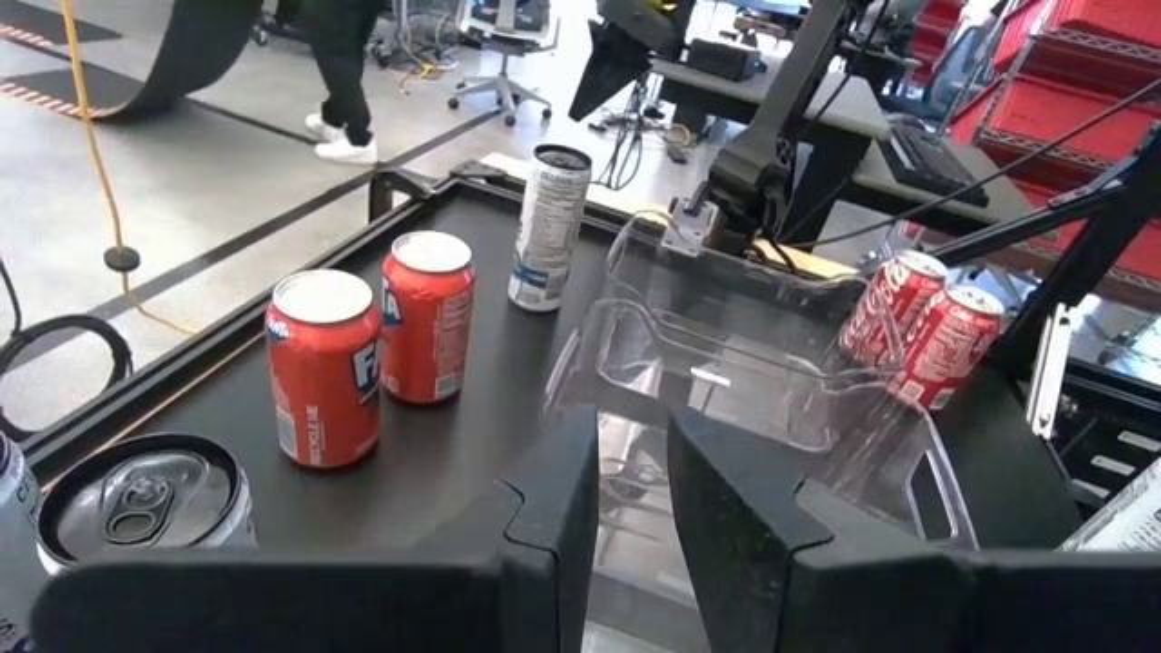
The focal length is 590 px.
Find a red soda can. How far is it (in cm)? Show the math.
Position in the image: (953, 332)
Endpoints: (915, 324), (972, 365)
Span in pixels = sqrt((972 - 915)^2 + (365 - 324)^2) = 70 px
Actual span ≈ 6.5 cm
Distance = focal length * actual span / span in pixels = 590 * 6.5 / 70 = 54.8 cm
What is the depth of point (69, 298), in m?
1.827
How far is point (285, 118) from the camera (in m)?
3.399
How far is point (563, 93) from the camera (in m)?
4.691
